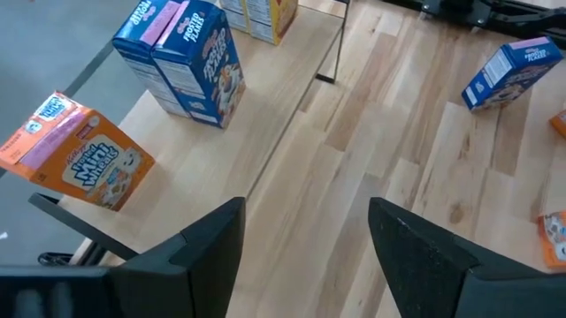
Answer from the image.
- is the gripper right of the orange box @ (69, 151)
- Yes.
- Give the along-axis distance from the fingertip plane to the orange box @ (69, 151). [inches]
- Approx. 4.7 inches.
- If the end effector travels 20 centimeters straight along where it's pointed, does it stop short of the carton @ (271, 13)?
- Yes.
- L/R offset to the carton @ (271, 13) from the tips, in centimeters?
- Left: 2.7 centimeters.
